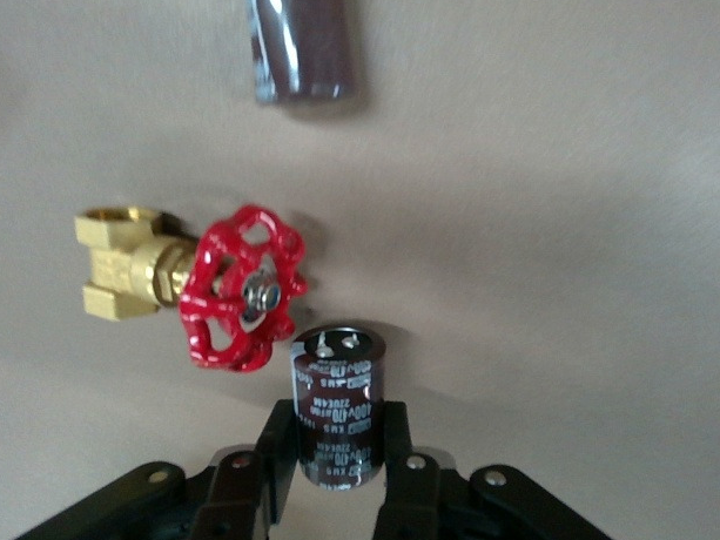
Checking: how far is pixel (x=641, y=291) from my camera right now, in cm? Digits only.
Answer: 15.2
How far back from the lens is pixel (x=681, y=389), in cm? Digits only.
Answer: 16.1
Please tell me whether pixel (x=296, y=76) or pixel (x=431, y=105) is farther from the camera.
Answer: pixel (x=431, y=105)
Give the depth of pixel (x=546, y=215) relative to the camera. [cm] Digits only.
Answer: 14.8
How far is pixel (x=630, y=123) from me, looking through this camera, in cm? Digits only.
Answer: 13.6
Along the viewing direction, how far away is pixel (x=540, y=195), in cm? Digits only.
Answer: 14.6
